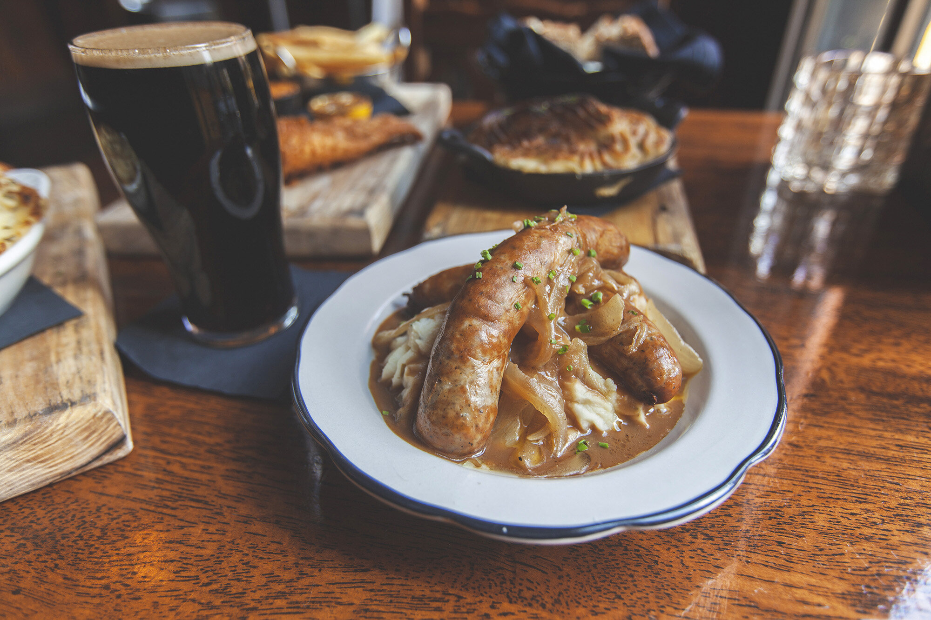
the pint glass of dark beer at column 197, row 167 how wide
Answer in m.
Approximately 0.087 m.
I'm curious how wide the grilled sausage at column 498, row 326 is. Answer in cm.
I'd say 3.2 cm.
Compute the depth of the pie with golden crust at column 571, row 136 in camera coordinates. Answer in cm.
I'd estimate 50.7 cm.
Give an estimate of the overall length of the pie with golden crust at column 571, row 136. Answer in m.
It's about 0.166 m long.
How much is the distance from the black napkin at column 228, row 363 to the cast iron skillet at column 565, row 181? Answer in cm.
approx 27.6 cm
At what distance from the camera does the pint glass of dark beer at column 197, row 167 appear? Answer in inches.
It's roughly 12.8 in from the lens.
